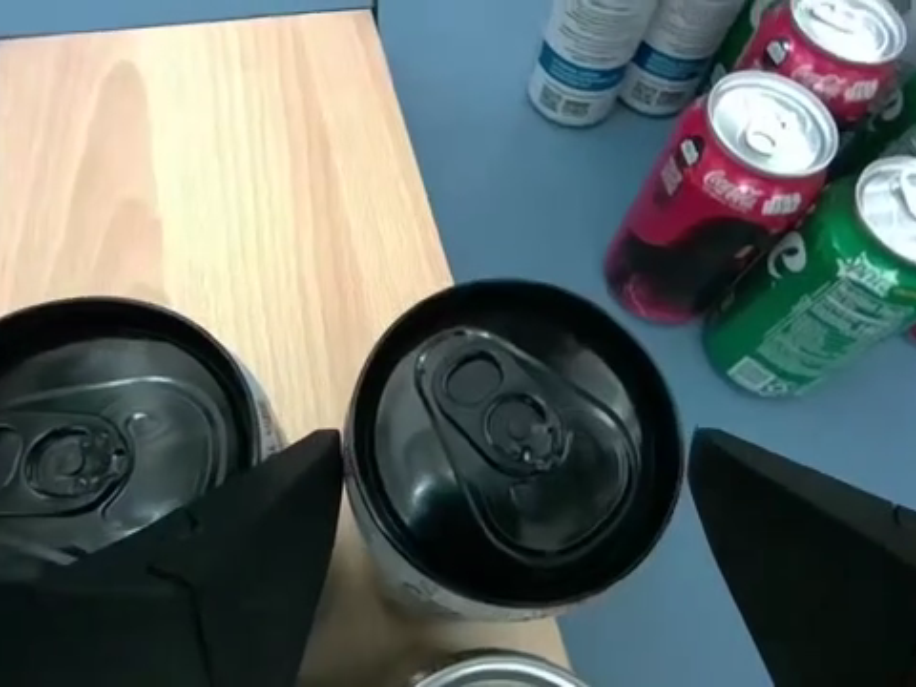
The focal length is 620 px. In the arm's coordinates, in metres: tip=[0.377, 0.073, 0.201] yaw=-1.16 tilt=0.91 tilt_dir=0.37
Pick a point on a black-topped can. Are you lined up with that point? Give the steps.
Black-topped can: pixel (510, 443)
Where the gripper would land if lowered vertically: (516, 457)
Gap right in the image ≈ -0.003 m
Gap up in the image ≈ -0.003 m
Image right, in the arm's axes = (cos(yaw), sin(yaw)) = (cos(-1.16), sin(-1.16)) = (0.399, -0.917)
Image up, in the arm's axes = (-sin(yaw), cos(yaw)) = (0.917, 0.399)
Move = gap right × image right + gap up × image up = -0.003 × (0.399, -0.917) + (-0.003) × (0.917, 0.399) = (-0.004, 0.002) m
Target = tip + move = (0.377, 0.073) + (-0.004, 0.002) = (0.373, 0.075) m
Length of the move = √((-0.004)² + 0.002²) = 0.004 m
Lined up (within 0.02 m)? 0.004 < 0.02, so yes
